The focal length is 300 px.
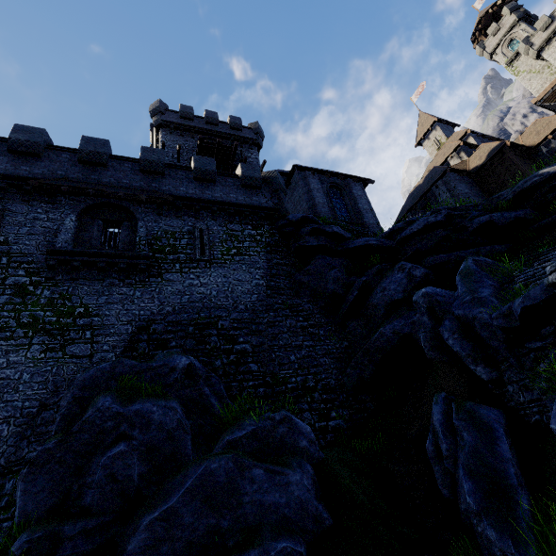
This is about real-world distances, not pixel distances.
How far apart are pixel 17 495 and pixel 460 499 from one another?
1068cm

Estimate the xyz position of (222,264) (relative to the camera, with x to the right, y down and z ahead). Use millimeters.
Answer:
(-2997, -738, 16511)

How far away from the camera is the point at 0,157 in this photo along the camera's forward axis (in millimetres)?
15179

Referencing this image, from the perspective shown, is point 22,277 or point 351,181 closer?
point 22,277

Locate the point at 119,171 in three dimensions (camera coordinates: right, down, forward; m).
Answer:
(-8.93, -6.01, 17.19)

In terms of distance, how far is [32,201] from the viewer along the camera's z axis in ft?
48.9

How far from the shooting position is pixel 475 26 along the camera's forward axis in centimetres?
5261

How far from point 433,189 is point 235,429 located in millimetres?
25241

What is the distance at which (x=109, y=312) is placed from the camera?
1320cm

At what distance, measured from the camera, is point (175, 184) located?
710 inches

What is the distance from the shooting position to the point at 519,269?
9089 mm

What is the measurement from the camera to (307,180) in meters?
22.9

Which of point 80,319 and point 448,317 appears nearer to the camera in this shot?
point 448,317

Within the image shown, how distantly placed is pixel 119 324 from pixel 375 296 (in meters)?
12.1

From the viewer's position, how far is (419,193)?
89.4ft

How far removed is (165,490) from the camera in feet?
22.3

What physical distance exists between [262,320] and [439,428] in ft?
29.3

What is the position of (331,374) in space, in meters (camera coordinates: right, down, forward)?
(2.49, 4.51, 13.94)

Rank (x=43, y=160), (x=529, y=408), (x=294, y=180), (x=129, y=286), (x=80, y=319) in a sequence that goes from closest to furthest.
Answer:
(x=529, y=408), (x=80, y=319), (x=129, y=286), (x=43, y=160), (x=294, y=180)

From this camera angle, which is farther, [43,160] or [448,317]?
[43,160]

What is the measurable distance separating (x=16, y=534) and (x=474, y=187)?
31.7 metres

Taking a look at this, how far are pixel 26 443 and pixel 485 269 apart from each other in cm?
1671

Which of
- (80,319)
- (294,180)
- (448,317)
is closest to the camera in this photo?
(448,317)
